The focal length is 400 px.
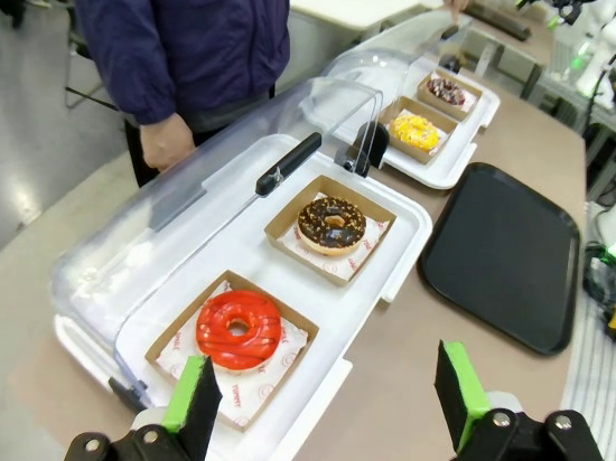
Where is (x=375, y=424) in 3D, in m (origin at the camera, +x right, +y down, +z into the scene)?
(0.074, 0.211, 0.400)

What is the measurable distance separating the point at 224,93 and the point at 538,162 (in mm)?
650

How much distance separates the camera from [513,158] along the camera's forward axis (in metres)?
0.762

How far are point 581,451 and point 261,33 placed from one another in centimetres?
65.5

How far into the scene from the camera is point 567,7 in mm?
640

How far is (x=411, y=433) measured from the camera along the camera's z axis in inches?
15.60

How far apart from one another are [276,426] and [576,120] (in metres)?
1.808

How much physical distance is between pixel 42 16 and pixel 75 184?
2855 millimetres

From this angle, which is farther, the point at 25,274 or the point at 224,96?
the point at 25,274

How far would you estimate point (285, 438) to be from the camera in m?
0.362

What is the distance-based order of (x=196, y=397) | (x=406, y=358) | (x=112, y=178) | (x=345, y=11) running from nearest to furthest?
(x=196, y=397)
(x=406, y=358)
(x=345, y=11)
(x=112, y=178)

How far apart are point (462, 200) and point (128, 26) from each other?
57.2 centimetres

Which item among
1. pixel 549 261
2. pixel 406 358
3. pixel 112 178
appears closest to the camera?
pixel 406 358

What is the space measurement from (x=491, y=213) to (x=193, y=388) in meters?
0.636

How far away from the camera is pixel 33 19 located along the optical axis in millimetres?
2972

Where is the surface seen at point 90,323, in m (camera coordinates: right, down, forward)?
(-0.170, 0.071, 0.278)

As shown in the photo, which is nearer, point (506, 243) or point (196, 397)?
point (196, 397)

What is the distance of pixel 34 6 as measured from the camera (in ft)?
10.545

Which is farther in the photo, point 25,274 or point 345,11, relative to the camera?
point 25,274

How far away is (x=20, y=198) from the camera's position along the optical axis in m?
1.554

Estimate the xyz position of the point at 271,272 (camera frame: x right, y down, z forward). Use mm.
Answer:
(-46, 53, 507)

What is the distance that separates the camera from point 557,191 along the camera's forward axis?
2.338ft

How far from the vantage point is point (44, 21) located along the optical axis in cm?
290.9
